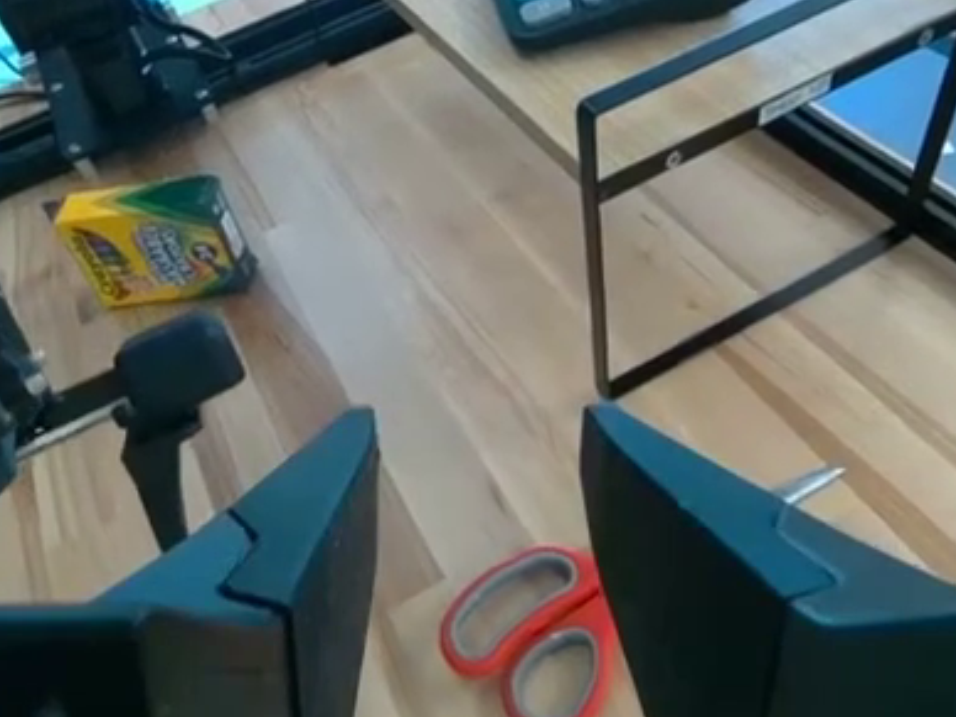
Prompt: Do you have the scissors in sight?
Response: yes

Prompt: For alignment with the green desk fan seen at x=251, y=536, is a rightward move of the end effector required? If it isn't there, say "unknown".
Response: unknown

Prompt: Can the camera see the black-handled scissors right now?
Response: no

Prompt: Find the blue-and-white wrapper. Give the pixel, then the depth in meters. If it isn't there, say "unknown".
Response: unknown

